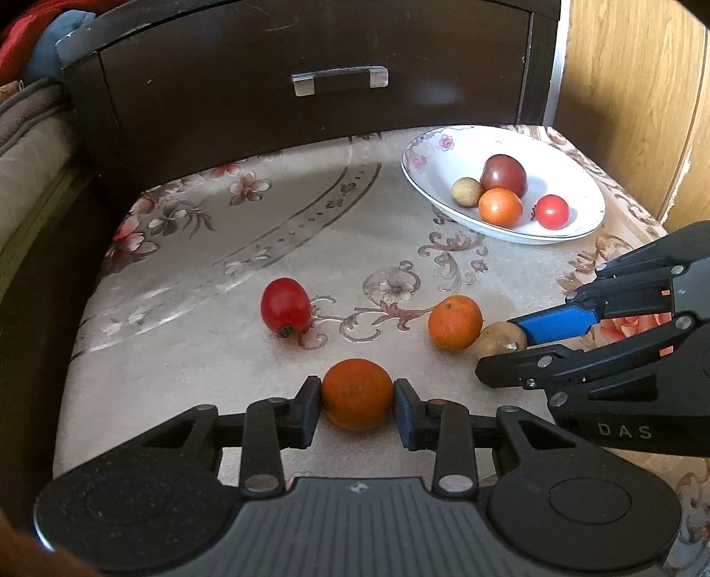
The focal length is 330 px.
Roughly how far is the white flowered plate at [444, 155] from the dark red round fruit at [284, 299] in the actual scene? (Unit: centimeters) 22.6 centimeters.
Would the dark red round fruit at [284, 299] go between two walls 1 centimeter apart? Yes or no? No.
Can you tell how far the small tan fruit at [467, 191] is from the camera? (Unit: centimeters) 24.0 centimeters.
